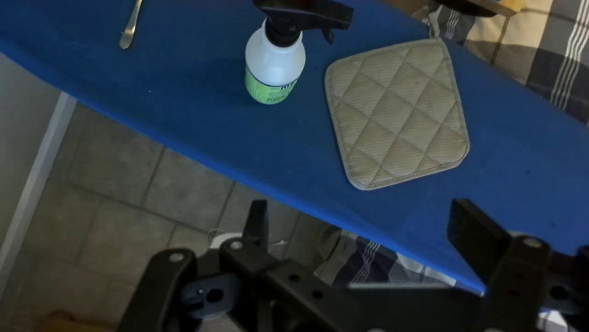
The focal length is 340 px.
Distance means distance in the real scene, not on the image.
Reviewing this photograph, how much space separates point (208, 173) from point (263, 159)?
36.20 inches

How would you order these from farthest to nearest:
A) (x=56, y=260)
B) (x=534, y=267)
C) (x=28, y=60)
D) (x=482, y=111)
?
(x=56, y=260) > (x=482, y=111) > (x=28, y=60) > (x=534, y=267)

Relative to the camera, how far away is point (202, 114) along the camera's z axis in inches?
19.27

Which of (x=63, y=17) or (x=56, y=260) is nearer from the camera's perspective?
(x=63, y=17)

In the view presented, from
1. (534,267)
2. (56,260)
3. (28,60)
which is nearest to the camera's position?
(534,267)

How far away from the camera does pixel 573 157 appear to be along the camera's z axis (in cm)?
57.5

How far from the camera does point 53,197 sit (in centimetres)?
132.2

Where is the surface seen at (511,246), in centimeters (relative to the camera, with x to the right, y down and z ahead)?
(7.2, 2.6, 11.3)

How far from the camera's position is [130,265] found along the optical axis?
137.1 cm

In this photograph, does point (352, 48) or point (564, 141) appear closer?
point (352, 48)

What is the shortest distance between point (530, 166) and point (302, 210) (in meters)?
0.389

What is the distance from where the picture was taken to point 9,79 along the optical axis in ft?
3.113

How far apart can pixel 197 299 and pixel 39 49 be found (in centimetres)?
51.0

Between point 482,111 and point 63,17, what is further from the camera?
point 482,111

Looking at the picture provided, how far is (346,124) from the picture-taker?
51.7cm

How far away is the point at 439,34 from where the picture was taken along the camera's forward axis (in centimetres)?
53.9

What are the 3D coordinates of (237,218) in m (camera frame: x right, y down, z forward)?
(-0.247, 0.206, 1.395)

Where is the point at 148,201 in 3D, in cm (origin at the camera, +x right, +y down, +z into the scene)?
(-59.5, 13.2, 135.6)

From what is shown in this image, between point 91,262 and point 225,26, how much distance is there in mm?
1268

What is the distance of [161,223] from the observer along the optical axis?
53.87 inches

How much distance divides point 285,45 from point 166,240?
124.3 centimetres

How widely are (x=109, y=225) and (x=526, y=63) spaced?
1.475 meters

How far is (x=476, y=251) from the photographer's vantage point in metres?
0.136
